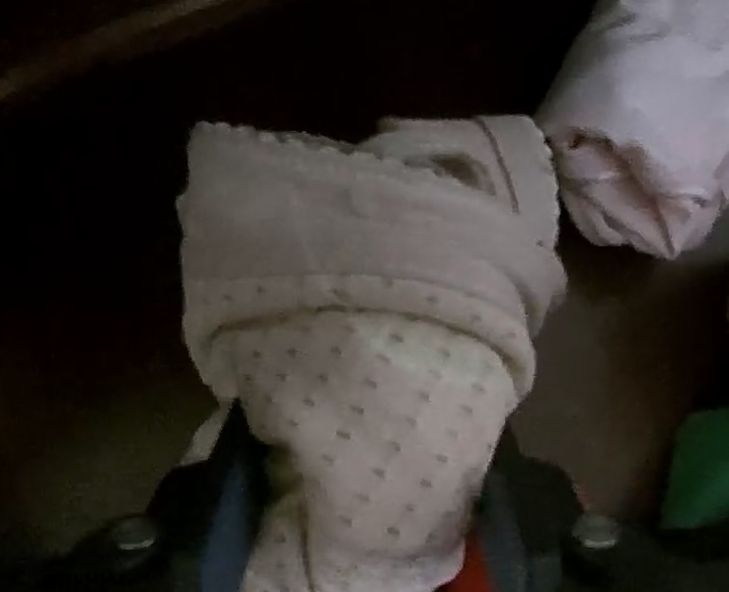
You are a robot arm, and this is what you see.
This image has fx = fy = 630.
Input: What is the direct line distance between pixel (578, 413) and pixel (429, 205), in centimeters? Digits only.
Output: 9.4
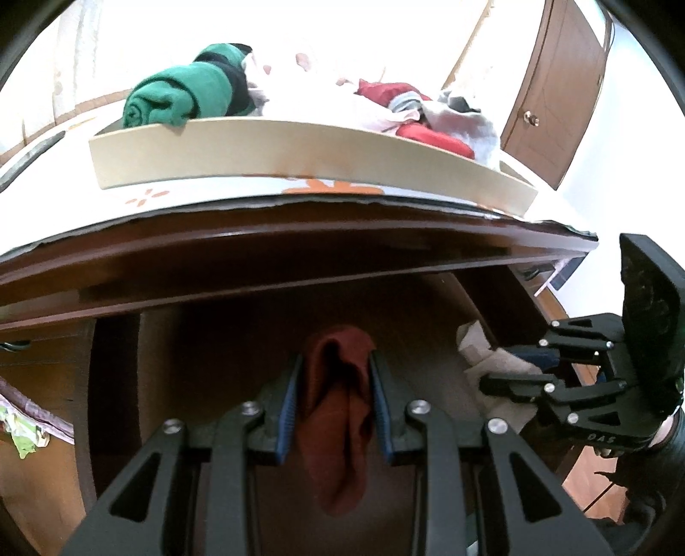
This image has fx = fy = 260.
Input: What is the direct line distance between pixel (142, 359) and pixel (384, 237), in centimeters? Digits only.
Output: 21.5
